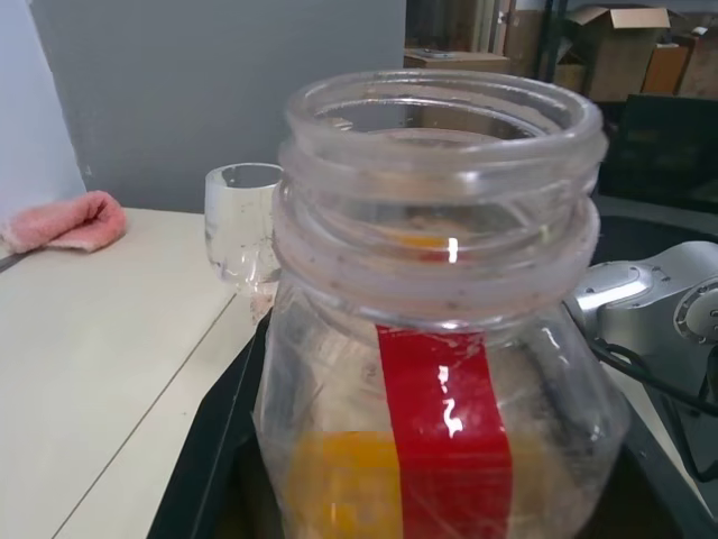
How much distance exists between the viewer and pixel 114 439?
11.92 inches

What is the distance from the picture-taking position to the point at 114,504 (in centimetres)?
26.3

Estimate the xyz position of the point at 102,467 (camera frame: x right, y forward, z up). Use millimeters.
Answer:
(-166, 284, -128)

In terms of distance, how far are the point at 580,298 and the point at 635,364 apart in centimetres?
5.7

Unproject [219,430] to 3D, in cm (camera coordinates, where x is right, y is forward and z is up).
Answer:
(-1.9, 6.2, -2.3)

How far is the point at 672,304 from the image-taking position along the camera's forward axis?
0.270 meters

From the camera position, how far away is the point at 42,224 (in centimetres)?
52.1

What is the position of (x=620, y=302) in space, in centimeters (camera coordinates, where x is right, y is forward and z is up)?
(17.1, 28.0, -2.0)

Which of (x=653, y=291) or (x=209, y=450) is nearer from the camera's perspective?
(x=209, y=450)

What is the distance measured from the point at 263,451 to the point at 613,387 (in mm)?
54

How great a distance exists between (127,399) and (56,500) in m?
0.081

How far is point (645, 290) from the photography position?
28.1 cm

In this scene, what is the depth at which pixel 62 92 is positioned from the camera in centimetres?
63.4

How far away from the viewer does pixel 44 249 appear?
54.3cm

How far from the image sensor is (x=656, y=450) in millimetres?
63

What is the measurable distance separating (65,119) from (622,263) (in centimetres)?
74.9

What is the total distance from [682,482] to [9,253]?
2.162ft

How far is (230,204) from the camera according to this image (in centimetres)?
28.3

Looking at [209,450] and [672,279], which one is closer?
[209,450]

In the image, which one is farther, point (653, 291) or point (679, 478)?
point (653, 291)

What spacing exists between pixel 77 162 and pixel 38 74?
12.9cm
